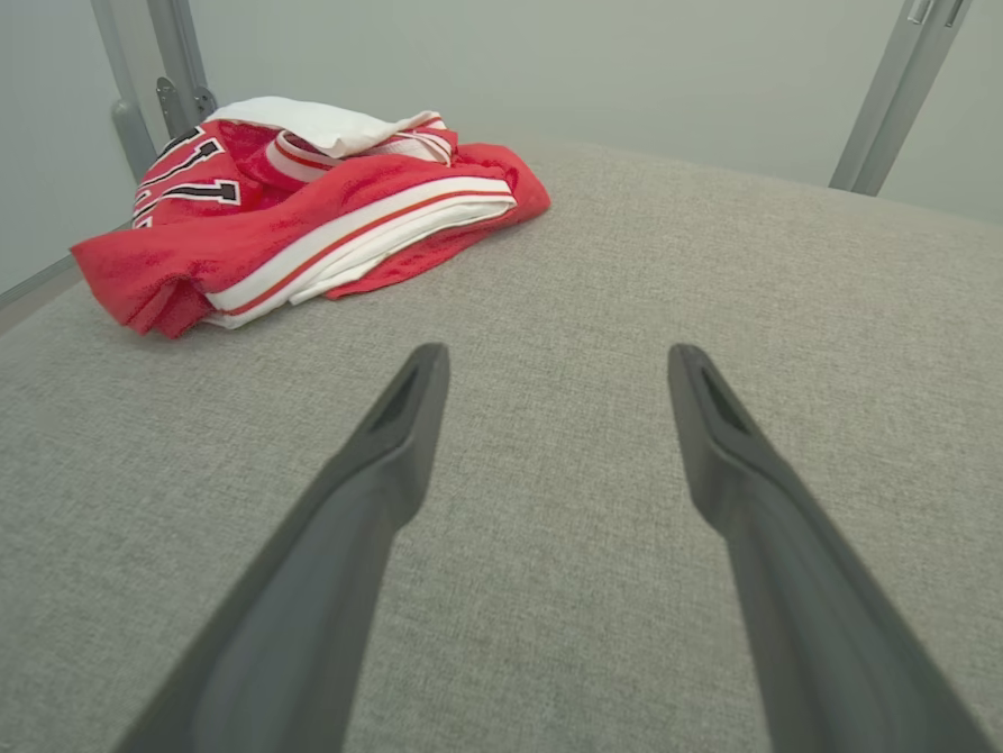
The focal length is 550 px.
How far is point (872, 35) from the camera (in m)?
0.631
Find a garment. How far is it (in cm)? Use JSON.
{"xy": [282, 217], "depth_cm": 25.1}
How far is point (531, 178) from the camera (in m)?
0.333
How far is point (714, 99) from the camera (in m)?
0.709
